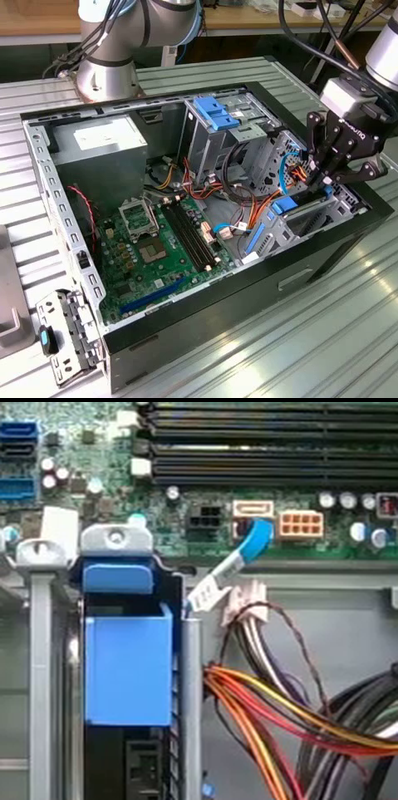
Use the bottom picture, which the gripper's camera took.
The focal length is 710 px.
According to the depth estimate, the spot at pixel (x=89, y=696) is 16.7 cm from the camera.
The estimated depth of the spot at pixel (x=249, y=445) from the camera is 32.1 cm.
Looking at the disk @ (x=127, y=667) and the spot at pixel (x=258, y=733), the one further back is the spot at pixel (x=258, y=733).
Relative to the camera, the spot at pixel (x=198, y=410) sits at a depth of 31.8 cm.
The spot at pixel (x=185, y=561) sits 32.3 cm from the camera.
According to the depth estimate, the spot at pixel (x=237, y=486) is 31.7 cm from the camera.
